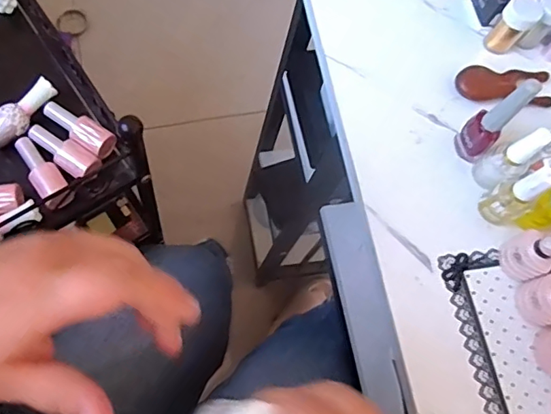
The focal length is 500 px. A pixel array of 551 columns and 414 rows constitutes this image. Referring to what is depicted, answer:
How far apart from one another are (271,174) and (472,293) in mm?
550

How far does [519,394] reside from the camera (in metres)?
0.420

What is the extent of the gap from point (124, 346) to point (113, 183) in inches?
7.58

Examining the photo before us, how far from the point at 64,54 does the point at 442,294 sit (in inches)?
18.26

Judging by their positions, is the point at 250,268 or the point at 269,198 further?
the point at 250,268

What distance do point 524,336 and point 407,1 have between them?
0.357 meters

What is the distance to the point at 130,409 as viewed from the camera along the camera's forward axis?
53.9cm

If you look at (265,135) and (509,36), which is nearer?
(509,36)

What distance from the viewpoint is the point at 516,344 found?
43.3cm

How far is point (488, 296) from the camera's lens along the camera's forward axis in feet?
1.463

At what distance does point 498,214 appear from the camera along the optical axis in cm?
45.2

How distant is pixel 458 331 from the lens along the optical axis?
0.430 m

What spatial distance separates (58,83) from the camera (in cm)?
53.9

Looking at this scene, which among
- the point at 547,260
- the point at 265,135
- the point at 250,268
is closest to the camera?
the point at 547,260

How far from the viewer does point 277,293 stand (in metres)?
1.149

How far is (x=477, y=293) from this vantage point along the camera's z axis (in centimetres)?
44.4

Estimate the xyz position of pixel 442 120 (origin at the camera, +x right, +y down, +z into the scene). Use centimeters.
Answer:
(15.2, -7.9, 50.5)

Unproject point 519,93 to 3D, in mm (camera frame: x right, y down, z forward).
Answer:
(182, -85, 421)

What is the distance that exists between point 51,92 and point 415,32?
16.05 inches

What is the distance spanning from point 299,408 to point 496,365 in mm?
256

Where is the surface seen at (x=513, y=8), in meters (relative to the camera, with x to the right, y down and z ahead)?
(0.212, -0.179, 0.506)

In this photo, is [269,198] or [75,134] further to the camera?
[269,198]

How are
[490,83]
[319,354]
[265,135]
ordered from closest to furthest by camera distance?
[490,83], [319,354], [265,135]
